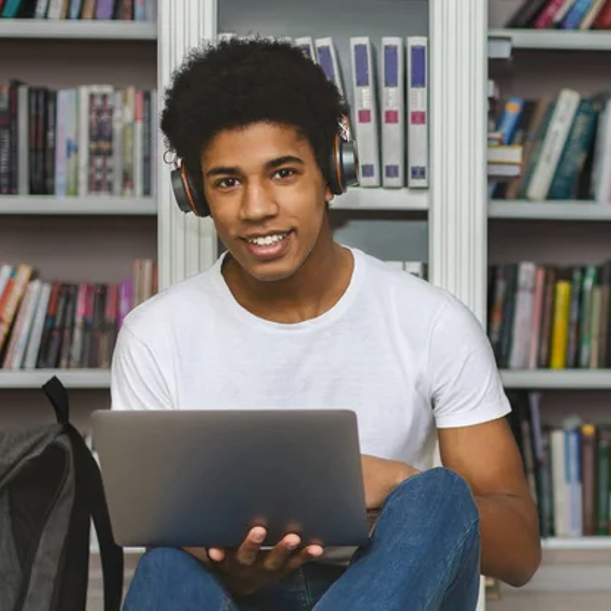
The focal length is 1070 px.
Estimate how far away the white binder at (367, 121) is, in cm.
203.9
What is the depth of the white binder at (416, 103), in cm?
204.1
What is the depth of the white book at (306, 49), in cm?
203.1
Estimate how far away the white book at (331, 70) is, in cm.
203.3
